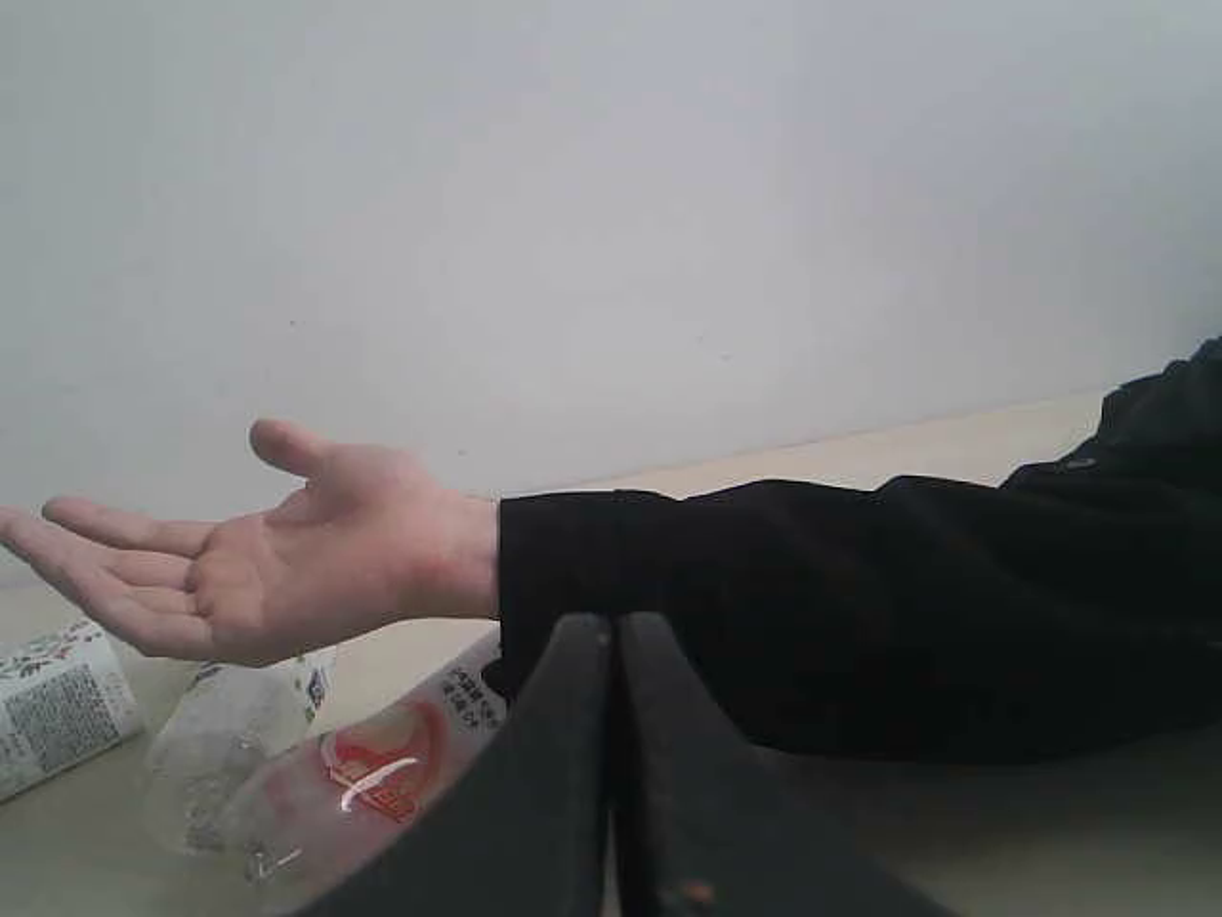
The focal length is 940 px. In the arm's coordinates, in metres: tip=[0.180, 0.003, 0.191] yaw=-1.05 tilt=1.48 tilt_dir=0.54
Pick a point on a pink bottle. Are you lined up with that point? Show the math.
Pink bottle: at (375, 774)
Spot straight below the gripper: below the image
Error right in the image ≈ -0.117 m
Error up in the image ≈ 0.159 m
Image right, in the arm's axes = (cos(yaw), sin(yaw)) = (cos(-1.05), sin(-1.05)) = (0.498, -0.867)
Image up, in the arm's axes = (-sin(yaw), cos(yaw)) = (0.867, 0.498)
Move = error right · image right + error up · image up = -0.117 · (0.498, -0.867) + 0.159 · (0.867, 0.498) = (0.080, 0.181) m
Target = tip + move = (0.180, 0.003) + (0.080, 0.181) = (0.260, 0.184) m
Distance to move = √(0.080² + 0.181²) = 0.198 m
Lined up (within 0.02 m)? 0.198 ≥ 0.02, so no
